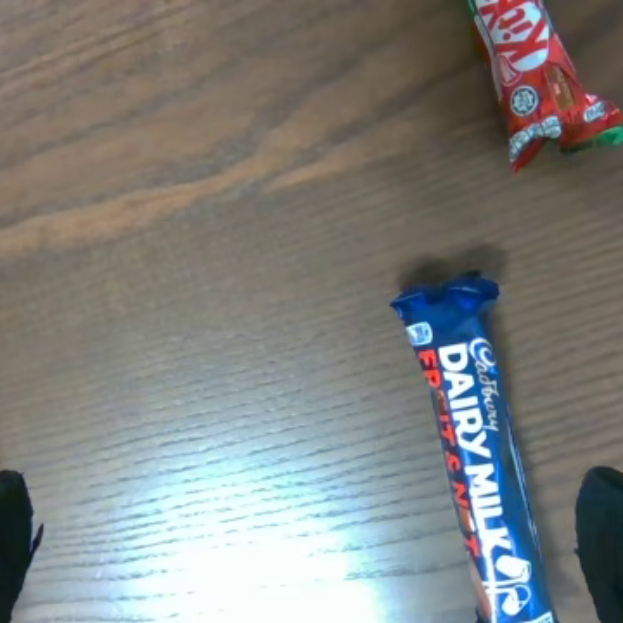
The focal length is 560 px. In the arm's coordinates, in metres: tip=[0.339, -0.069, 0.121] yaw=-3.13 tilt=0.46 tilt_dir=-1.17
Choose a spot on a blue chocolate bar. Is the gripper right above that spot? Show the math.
Blue chocolate bar: pixel (445, 310)
Going straight down, the gripper lands at: (357, 394)
Error right in the picture: about 0.032 m
Error up in the picture: about 0.034 m
Picture right, in the arm's axes = (cos(yaw), sin(yaw)) = (cos(-3.13), sin(-3.13)) = (-1.000, -0.012)
Picture up, in the arm's axes = (-sin(yaw), cos(yaw)) = (0.012, -1.000)
Move = error right * picture right + error up * picture up = 0.032 * (-1.000, -0.012) + 0.034 * (0.012, -1.000) = (-0.032, -0.034) m
Goal = tip + move = (0.339, -0.069) + (-0.032, -0.034) = (0.307, -0.103) m
Length of the move = sqrt((-0.032)^2 + (-0.034)^2) = 0.047 m
Lined up (within 0.02 m)? 0.047 >= 0.02, so no
